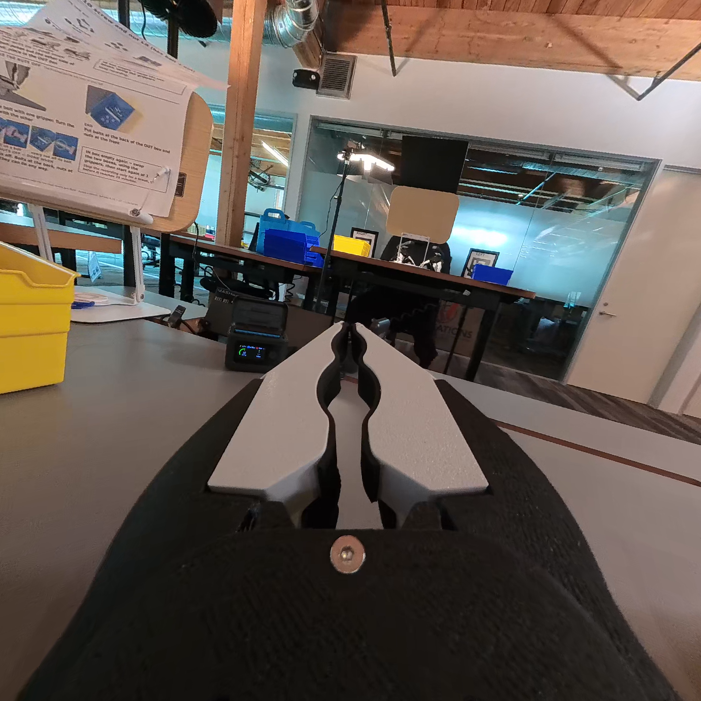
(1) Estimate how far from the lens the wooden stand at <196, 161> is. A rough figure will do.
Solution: Around 19 inches
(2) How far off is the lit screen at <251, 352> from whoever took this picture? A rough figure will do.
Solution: Around 15 inches
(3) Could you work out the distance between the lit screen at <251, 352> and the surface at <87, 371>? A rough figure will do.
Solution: Around 6 inches
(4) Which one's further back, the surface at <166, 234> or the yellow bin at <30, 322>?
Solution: The surface at <166, 234>
